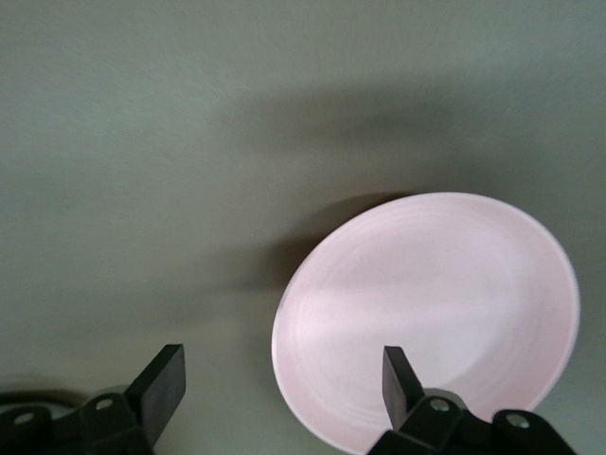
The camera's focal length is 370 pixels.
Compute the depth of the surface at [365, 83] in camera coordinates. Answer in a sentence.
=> The camera is 211 millimeters from the surface at [365, 83].
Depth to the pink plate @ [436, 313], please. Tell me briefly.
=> Roughly 257 millimeters from the viewpoint.
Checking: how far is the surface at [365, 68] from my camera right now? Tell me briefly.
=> Looks like 209 millimeters.
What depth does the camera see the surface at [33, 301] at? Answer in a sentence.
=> I'd say 244 millimeters.
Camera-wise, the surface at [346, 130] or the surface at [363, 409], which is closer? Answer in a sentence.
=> Pretty sure it's the surface at [346, 130].
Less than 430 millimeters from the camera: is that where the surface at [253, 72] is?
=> yep
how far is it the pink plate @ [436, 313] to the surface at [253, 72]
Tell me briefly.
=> Approximately 197 millimeters.
